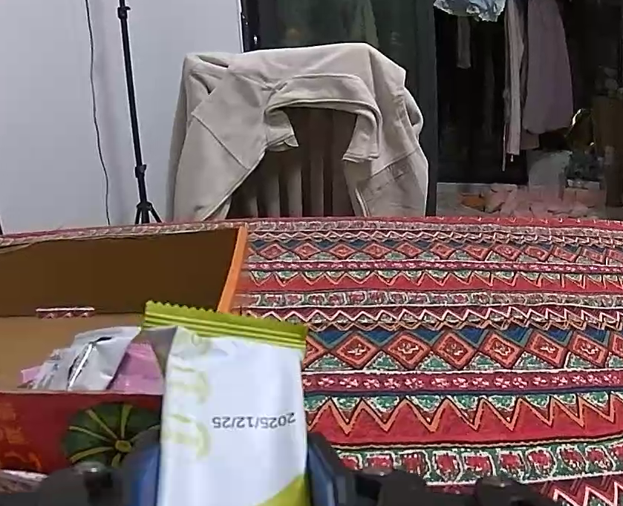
The distance from the camera to the spot at pixel (287, 183) comes out to 1.2 meters.
In this image, the depth of the spot at pixel (298, 122) is roughly 1.2 meters.
The camera sees the spot at pixel (127, 448) at a depth of 0.2 meters.
